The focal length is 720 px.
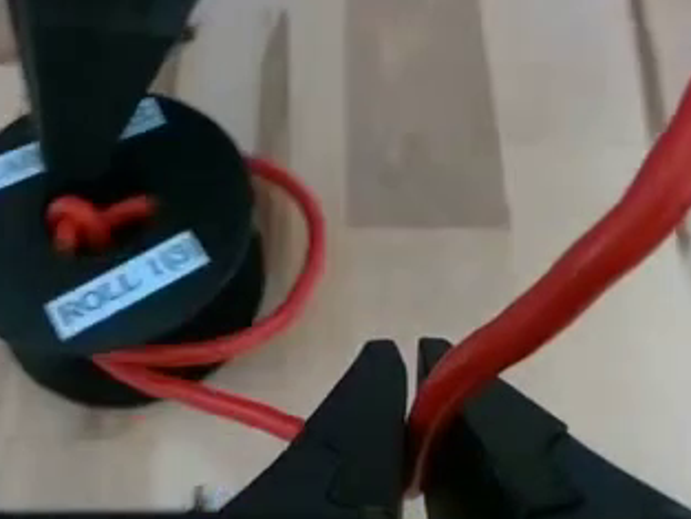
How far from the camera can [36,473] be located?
15.9 centimetres

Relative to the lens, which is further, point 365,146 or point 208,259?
point 365,146

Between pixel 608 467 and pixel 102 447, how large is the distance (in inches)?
5.02

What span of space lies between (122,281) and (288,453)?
8.7cm

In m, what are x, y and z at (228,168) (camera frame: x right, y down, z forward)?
(-0.026, -0.020, 0.159)

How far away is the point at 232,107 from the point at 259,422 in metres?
0.096

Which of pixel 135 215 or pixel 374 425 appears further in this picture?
pixel 135 215

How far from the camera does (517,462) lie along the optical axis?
6.7cm

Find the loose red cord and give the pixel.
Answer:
(438, 405)

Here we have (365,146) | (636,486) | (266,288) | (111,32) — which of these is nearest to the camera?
(636,486)

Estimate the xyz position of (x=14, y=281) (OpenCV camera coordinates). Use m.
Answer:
(-0.068, 0.005, 0.143)

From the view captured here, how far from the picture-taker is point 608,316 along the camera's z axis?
181 mm

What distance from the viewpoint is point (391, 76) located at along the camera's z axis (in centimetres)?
21.7

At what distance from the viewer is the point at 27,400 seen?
0.548 ft

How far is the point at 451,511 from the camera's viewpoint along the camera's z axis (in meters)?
0.078

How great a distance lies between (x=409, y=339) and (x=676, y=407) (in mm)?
65

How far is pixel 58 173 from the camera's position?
0.511ft

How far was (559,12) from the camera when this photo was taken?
0.759 feet
